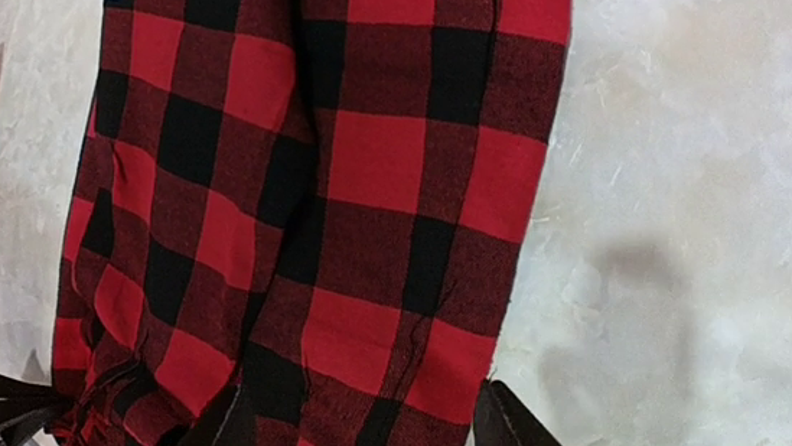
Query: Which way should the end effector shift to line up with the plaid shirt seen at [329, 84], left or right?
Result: left
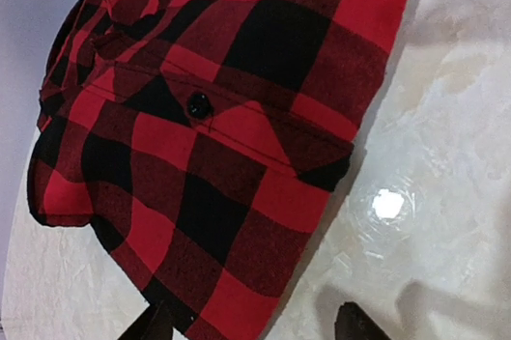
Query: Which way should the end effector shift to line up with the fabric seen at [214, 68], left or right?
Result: left
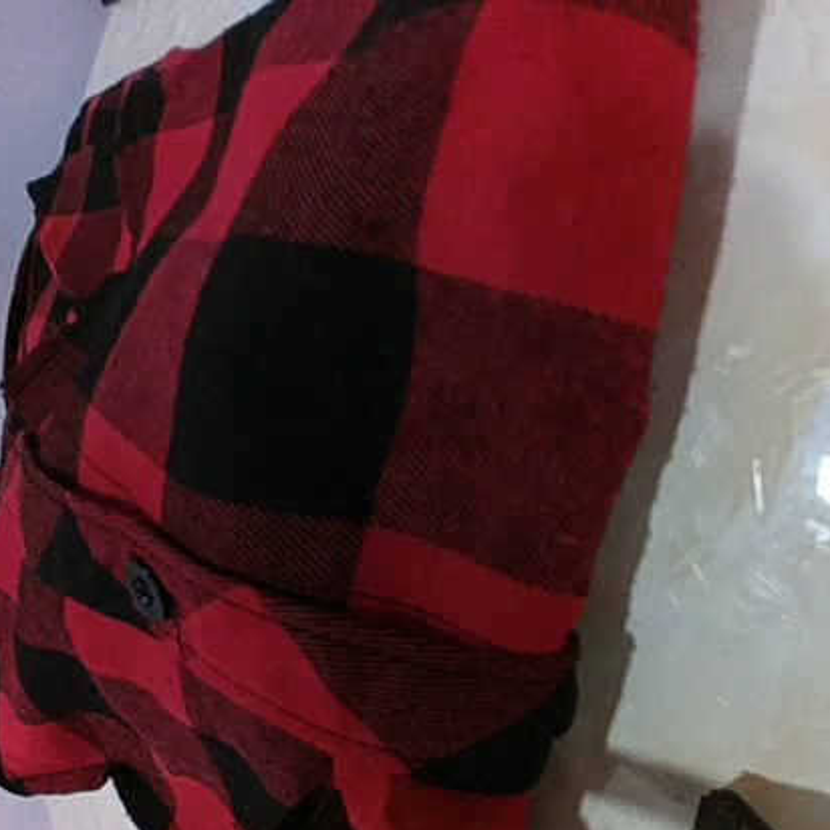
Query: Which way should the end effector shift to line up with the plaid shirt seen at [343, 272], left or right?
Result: left
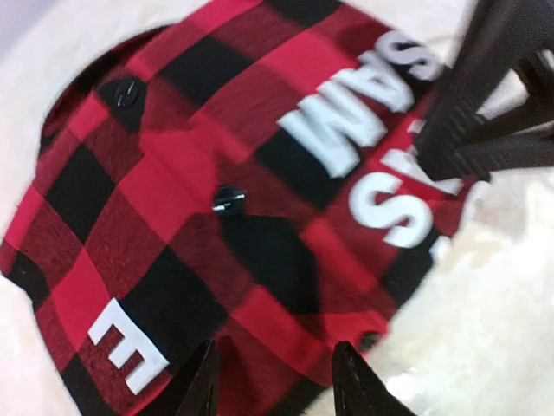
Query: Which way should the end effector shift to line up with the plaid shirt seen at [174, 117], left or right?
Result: left
